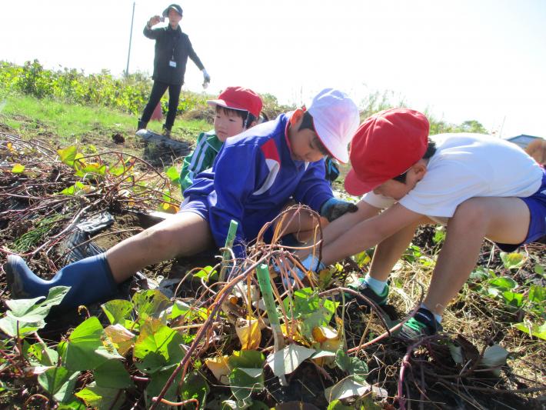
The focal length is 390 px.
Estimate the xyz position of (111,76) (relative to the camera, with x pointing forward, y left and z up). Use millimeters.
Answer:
(11664, 4879, 3870)

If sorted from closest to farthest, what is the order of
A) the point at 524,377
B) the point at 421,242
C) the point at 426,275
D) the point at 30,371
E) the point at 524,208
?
the point at 30,371
the point at 524,377
the point at 524,208
the point at 426,275
the point at 421,242

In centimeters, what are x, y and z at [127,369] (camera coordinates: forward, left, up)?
(101, 38, -43)

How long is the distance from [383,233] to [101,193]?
1.47 m

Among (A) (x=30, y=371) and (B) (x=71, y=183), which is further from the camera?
(B) (x=71, y=183)

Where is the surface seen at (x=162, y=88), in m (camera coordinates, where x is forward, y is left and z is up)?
(5.24, 1.49, 1.58)

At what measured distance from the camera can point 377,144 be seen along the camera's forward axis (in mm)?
1396

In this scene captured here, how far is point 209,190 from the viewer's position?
1.81 m

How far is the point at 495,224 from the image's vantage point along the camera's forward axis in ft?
4.75

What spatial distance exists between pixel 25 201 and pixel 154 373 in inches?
65.3

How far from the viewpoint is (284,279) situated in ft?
3.44

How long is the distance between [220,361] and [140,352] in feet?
0.63

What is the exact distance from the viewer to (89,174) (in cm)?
217

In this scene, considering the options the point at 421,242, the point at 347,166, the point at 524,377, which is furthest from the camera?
the point at 347,166

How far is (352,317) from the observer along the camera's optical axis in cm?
146

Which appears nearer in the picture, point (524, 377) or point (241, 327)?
point (241, 327)

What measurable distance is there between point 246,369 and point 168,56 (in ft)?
16.5

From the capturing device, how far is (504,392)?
118cm

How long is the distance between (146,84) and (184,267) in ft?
42.9

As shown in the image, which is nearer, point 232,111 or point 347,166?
point 232,111

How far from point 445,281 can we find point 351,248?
0.35 meters

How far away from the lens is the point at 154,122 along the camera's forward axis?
23.6ft

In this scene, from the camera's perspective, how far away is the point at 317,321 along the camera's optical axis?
977 mm
